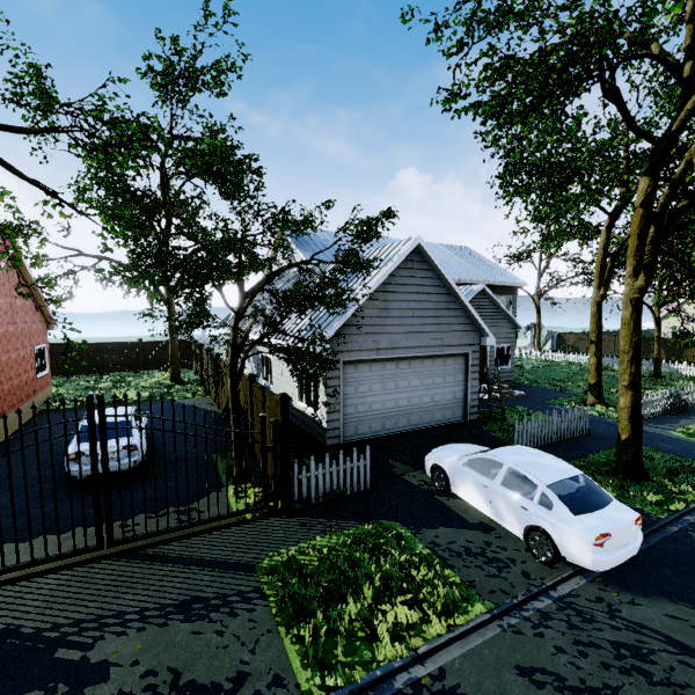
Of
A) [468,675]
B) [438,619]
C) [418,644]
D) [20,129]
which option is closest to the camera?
[468,675]

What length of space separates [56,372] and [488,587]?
28786 mm

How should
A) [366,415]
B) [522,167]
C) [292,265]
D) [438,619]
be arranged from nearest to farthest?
[438,619] < [292,265] < [366,415] < [522,167]

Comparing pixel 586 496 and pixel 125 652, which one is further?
pixel 586 496

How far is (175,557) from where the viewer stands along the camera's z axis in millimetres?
6735

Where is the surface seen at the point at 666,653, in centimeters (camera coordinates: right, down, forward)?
(427, 410, 484)

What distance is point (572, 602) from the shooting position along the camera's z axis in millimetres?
5752

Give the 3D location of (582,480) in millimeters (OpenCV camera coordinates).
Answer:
(4779, 2702, 7421)

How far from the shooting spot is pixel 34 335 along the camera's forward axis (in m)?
16.5

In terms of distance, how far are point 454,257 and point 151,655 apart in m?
25.5

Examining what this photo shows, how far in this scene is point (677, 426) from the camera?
14.3 m

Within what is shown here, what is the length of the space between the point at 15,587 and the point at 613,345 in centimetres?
4882

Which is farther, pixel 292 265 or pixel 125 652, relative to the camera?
pixel 292 265

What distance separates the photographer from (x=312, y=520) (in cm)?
791

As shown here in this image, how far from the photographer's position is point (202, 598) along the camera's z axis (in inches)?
228

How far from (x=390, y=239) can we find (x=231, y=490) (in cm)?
2120

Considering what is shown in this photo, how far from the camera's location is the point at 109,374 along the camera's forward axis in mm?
26292

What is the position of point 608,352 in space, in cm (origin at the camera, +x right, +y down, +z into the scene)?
(2912, 62, 4071)

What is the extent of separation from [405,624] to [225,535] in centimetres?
388

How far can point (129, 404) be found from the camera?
17.6 meters

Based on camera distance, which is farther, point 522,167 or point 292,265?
point 522,167

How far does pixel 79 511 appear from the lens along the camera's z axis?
818 cm

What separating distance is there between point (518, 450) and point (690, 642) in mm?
3734
